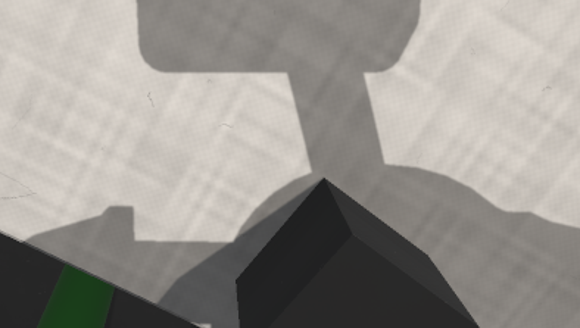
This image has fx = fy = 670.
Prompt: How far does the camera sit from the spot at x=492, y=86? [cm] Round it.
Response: About 23 cm

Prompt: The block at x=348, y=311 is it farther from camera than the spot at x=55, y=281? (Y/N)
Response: N

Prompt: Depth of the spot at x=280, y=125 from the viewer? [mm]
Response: About 222 mm

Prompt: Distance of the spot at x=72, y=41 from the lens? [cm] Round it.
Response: About 21 cm

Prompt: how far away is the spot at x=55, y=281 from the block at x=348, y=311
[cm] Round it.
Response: About 108 cm

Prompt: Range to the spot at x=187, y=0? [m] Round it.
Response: About 0.21 m

